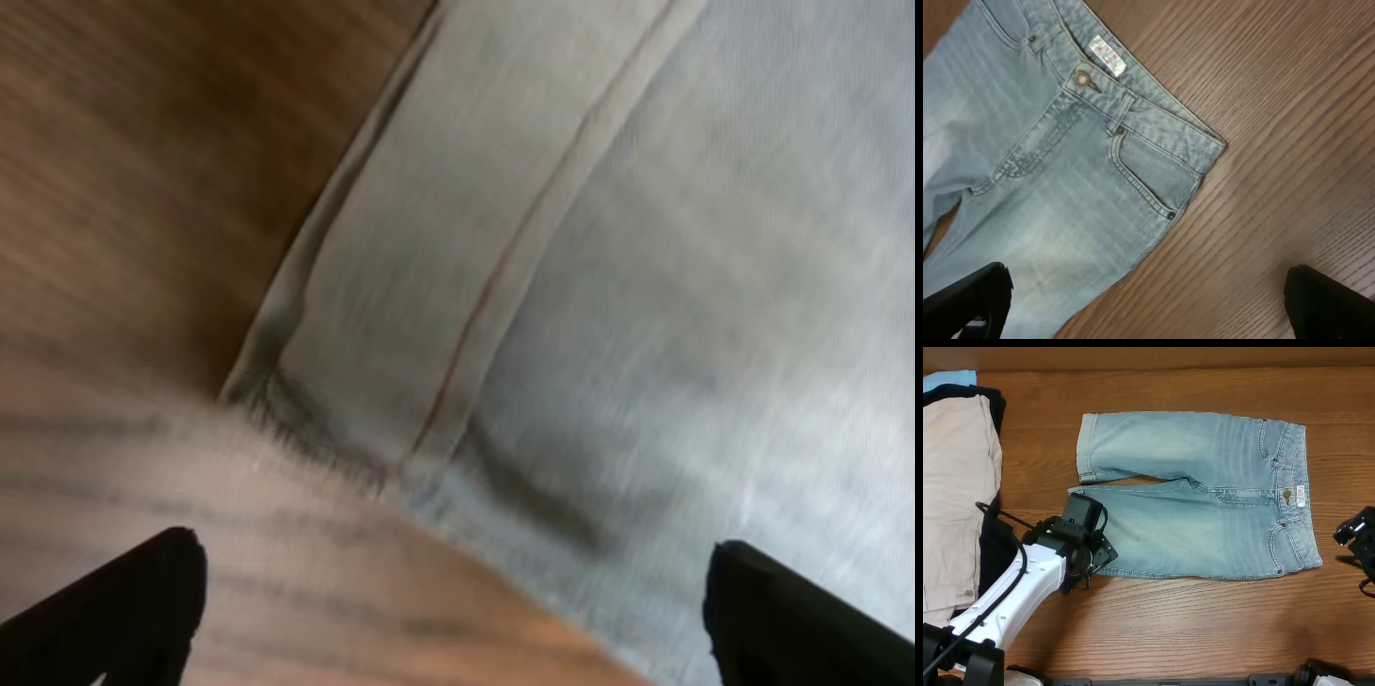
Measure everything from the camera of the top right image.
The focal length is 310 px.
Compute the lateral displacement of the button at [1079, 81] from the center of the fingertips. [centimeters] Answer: 8.3 centimeters left.
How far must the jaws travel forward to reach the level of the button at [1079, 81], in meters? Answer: About 0.303 meters.
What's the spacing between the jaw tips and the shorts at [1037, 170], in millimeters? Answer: About 336 millimeters.
